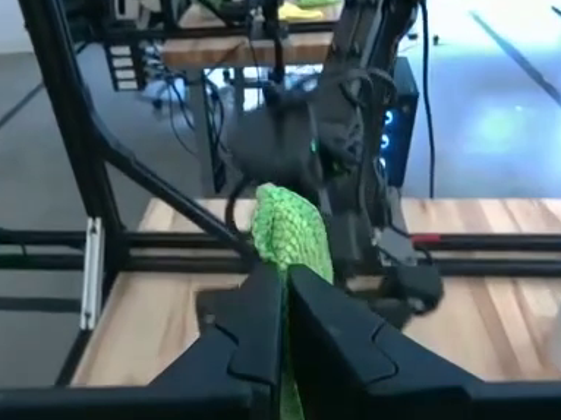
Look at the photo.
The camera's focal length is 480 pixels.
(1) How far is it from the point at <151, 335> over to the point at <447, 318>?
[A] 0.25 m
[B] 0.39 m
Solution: [B] 0.39 m
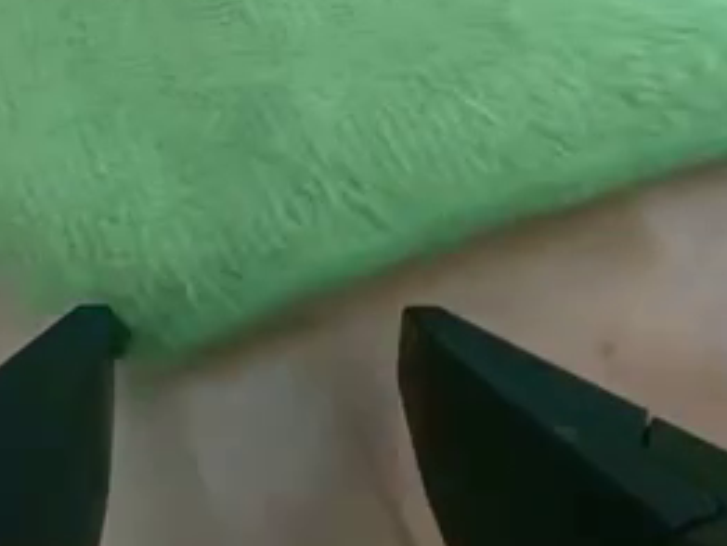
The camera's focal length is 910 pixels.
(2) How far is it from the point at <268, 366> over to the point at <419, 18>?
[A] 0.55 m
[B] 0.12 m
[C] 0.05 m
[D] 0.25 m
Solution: [C] 0.05 m
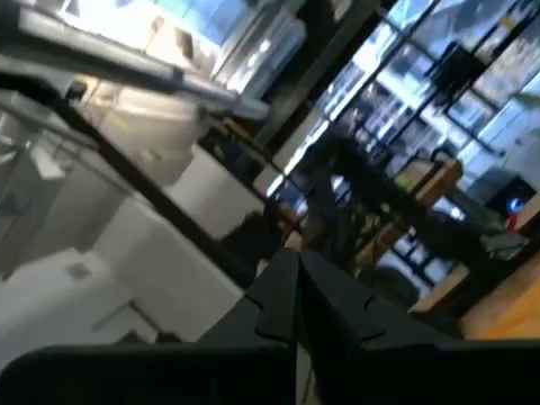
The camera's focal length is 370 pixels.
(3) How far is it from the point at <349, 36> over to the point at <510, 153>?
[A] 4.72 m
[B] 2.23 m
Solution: [B] 2.23 m
